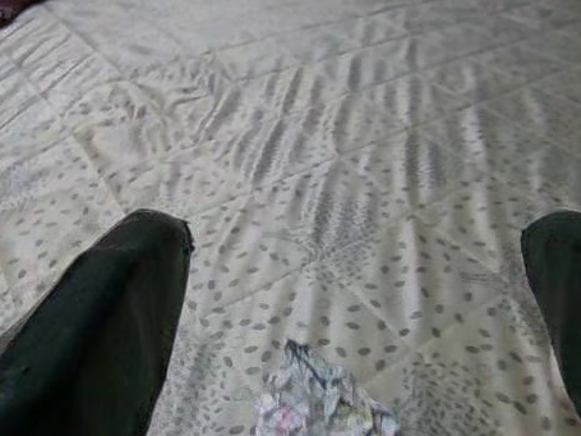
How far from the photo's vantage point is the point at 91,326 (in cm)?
6.5

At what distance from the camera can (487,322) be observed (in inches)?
13.41

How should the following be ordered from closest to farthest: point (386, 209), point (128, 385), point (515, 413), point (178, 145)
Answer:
point (128, 385)
point (515, 413)
point (386, 209)
point (178, 145)

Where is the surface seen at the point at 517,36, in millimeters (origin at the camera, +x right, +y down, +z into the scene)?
(321, -256, 704)

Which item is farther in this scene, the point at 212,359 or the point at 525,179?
the point at 525,179

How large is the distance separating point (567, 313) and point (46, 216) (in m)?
0.430

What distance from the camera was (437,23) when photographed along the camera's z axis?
2.421ft

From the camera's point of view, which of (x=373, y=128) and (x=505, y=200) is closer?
(x=505, y=200)

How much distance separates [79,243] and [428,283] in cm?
26.5

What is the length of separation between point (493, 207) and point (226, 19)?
50.8 centimetres

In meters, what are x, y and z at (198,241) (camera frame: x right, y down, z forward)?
(-0.071, 0.018, 0.407)

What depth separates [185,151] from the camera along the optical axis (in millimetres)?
502

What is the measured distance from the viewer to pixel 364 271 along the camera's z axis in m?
0.378

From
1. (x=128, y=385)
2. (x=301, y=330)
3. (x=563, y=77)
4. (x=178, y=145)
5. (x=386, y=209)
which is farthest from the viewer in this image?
(x=563, y=77)

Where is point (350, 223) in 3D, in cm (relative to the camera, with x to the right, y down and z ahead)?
(4.8, 0.4, 41.8)

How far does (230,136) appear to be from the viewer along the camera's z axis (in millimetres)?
520

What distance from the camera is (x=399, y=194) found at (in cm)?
44.3

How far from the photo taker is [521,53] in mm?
664

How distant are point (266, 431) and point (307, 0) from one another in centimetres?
70.3

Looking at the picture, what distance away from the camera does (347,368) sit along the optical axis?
32.0 centimetres

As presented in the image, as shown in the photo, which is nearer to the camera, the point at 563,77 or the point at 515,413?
the point at 515,413

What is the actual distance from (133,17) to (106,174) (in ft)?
1.303

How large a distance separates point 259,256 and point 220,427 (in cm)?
13.2
